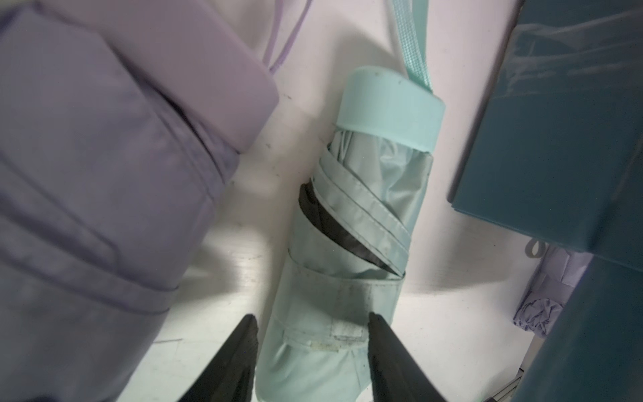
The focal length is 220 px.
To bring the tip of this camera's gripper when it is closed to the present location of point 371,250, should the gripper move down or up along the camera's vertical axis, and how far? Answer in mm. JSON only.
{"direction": "up", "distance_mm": 30}

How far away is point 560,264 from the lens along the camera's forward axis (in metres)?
0.377

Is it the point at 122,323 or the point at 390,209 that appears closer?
the point at 122,323

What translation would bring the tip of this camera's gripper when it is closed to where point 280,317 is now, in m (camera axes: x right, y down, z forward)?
(-0.017, 0.000, 0.006)

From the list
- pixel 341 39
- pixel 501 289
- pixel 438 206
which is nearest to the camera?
pixel 341 39

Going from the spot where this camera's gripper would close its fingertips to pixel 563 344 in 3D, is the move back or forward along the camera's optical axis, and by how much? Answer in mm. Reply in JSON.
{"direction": "forward", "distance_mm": 29}

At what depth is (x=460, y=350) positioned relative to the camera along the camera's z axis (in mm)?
301

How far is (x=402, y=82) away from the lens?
3.49 inches

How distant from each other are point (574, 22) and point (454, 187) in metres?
0.105

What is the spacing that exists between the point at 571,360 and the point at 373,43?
0.611 feet

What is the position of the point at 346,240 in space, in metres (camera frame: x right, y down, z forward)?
(0.012, 0.016, 0.093)

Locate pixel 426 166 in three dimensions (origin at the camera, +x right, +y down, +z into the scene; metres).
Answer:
(0.049, -0.013, 0.101)

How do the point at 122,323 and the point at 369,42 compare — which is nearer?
the point at 122,323

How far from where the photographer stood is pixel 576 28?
12.4 cm

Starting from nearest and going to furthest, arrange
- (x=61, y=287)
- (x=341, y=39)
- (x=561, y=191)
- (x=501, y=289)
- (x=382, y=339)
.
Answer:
(x=61, y=287) → (x=382, y=339) → (x=341, y=39) → (x=561, y=191) → (x=501, y=289)

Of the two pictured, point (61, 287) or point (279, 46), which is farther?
point (279, 46)

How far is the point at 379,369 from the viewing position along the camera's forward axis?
0.079m

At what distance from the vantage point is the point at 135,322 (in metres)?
0.063

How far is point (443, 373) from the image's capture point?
11.45 inches

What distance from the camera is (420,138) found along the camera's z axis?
0.097 metres

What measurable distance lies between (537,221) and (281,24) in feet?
0.542

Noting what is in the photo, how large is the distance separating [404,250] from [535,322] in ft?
1.533

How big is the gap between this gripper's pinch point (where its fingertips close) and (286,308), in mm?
15

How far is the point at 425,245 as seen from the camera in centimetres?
18.1

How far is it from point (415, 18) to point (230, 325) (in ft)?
0.535

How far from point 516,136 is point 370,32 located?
115mm

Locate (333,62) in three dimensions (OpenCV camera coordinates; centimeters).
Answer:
(0.7, -5.7, 10.1)
